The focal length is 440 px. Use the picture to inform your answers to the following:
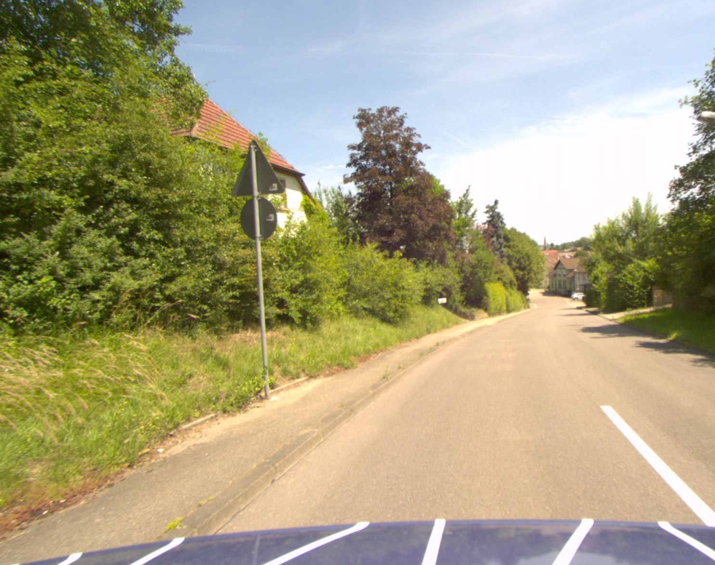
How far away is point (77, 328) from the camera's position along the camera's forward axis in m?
6.01

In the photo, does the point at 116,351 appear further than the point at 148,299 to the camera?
No

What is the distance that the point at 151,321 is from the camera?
278 inches

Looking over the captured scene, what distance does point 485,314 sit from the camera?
102 feet

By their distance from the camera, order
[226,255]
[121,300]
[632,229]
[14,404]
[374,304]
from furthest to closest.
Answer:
[632,229] > [374,304] > [226,255] > [121,300] > [14,404]

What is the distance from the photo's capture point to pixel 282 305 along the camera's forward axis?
9881 mm

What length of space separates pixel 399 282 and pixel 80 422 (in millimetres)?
11441

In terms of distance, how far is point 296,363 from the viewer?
8561mm

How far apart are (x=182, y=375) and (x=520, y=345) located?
32.7ft

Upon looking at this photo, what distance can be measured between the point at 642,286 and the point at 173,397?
28813 mm

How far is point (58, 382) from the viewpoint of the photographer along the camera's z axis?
5.23 metres

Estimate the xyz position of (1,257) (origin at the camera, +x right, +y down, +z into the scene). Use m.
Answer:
(-3.97, -0.27, 5.97)

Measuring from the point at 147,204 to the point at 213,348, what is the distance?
2.54m

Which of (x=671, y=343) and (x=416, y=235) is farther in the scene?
(x=416, y=235)

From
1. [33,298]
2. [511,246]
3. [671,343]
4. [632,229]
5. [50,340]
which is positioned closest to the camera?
[33,298]

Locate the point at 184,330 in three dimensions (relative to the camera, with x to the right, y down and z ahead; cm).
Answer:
(-271, 81, 786)

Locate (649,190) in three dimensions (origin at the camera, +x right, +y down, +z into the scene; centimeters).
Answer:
(2135, -680, 2861)

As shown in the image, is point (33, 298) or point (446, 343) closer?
point (33, 298)

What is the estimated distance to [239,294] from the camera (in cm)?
907

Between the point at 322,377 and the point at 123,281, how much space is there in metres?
3.44

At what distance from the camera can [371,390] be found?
7.41 meters

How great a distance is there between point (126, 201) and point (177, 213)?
97 cm

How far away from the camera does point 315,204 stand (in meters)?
24.0
